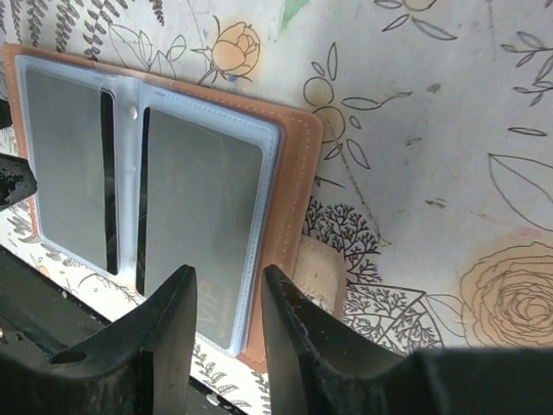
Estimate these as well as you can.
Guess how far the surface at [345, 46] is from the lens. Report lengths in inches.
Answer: around 5.0 in
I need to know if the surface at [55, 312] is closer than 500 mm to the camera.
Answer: yes
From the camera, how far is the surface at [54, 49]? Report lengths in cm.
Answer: around 18.9 cm
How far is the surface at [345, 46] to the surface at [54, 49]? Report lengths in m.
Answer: around 0.135 m
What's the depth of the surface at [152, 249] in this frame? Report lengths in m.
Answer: around 0.181 m
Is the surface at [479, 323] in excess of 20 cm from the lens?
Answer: no
